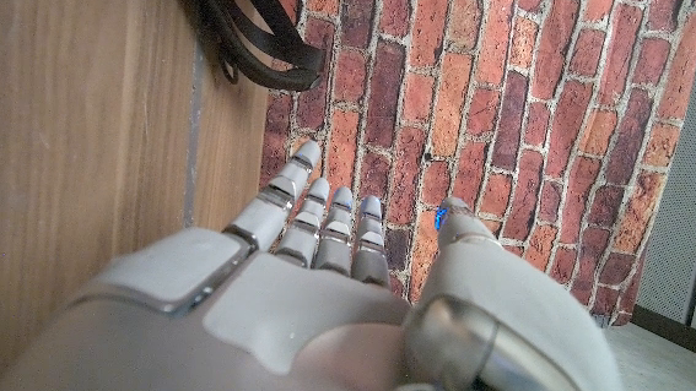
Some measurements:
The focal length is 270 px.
### Depth estimate for pixel 43,270, please. I need it in cm.
Approximately 13.7 cm.

### Camera-wise, the backpack strap at pixel 257,32 or pixel 167,233, which is closer?
Pixel 167,233.

### Depth of pixel 134,224 from the viewer? I need it in cm.
Approximately 19.7 cm.

